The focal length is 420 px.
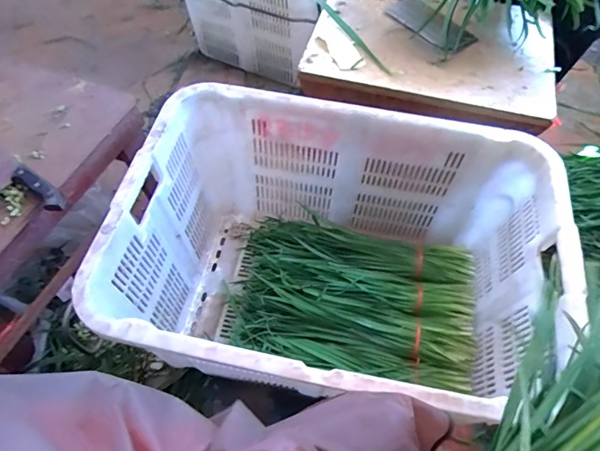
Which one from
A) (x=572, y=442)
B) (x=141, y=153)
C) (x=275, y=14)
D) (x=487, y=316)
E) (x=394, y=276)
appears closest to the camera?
(x=572, y=442)

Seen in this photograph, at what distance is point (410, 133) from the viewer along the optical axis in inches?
29.69

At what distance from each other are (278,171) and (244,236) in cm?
18.7

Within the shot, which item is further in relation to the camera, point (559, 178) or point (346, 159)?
point (346, 159)

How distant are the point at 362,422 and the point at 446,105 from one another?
563 millimetres

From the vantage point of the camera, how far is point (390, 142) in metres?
0.78

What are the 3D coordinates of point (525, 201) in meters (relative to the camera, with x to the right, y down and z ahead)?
(0.400, -0.042, 0.751)

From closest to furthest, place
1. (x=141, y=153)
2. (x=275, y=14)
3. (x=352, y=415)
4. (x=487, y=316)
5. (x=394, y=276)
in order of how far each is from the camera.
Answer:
(x=352, y=415), (x=141, y=153), (x=487, y=316), (x=394, y=276), (x=275, y=14)

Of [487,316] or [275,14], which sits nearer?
[487,316]

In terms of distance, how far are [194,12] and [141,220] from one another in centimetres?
88.4

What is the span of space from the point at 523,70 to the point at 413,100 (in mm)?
210

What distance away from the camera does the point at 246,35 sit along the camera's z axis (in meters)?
1.24

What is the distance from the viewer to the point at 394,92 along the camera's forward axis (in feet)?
2.59

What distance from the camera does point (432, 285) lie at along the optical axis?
34.63 inches

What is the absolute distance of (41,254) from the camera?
85.2 centimetres

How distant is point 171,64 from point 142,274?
0.92m

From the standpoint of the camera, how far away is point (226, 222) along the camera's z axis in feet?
3.32

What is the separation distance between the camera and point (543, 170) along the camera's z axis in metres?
0.71

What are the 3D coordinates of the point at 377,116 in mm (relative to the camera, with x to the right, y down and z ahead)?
(135, -190, 740)

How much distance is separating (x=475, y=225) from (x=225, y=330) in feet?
1.85

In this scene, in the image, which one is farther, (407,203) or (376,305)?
(407,203)

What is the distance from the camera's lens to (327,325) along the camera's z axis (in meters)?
0.81

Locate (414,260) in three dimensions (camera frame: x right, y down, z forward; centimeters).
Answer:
(24.2, 7.4, 89.1)
